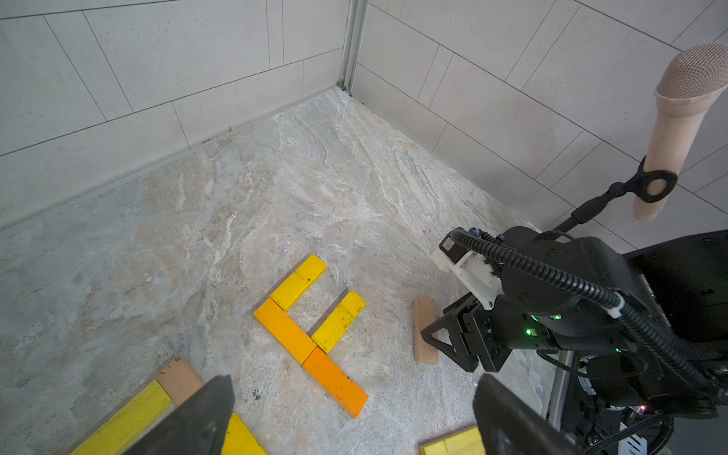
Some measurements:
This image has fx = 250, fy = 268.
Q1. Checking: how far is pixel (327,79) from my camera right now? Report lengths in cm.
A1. 67.8 centimeters

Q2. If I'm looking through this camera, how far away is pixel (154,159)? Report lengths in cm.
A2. 45.2 centimeters

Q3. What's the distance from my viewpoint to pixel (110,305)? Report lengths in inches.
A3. 12.4 inches

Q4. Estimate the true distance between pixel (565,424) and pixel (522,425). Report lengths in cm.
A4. 43.0 centimeters

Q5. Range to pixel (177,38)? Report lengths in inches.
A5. 15.0 inches

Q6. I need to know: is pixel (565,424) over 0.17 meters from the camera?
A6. yes

